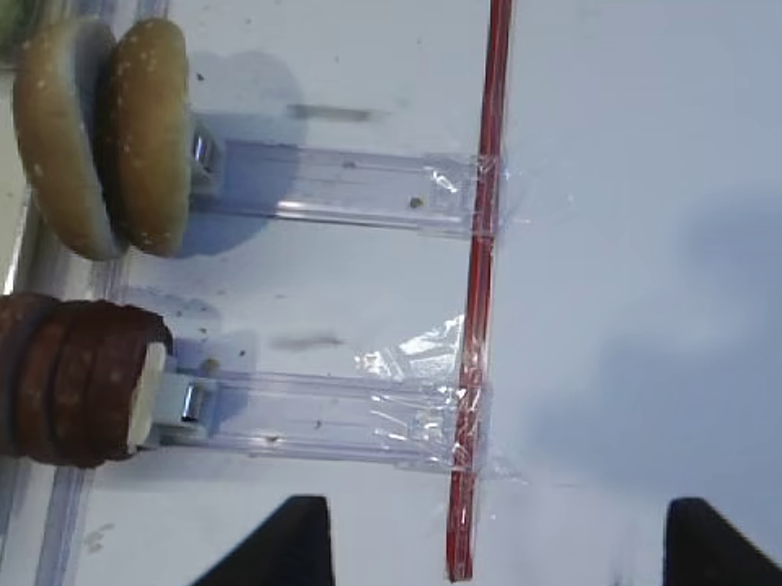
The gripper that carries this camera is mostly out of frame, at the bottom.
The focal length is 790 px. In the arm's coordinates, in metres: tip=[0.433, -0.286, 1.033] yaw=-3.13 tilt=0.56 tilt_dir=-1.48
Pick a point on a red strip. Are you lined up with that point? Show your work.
Red strip: pixel (492, 109)
Going straight down, the gripper lands at: (521, 507)
Error right in the picture ≈ -0.013 m
Error up in the picture ≈ 0.187 m
Picture right, in the arm's axes = (cos(yaw), sin(yaw)) = (cos(-3.13), sin(-3.13)) = (-1.000, -0.012)
Picture up, in the arm's axes = (-sin(yaw), cos(yaw)) = (0.012, -1.000)
Move = error right × picture right + error up × picture up = -0.013 × (-1.000, -0.012) + 0.187 × (0.012, -1.000) = (0.015, -0.187) m
Target = tip + move = (0.433, -0.286) + (0.015, -0.187) = (0.448, -0.473) m
Distance to move = √(0.015² + (-0.187)²) = 0.188 m
Lined up (within 0.02 m)? 0.188 ≥ 0.02, so no
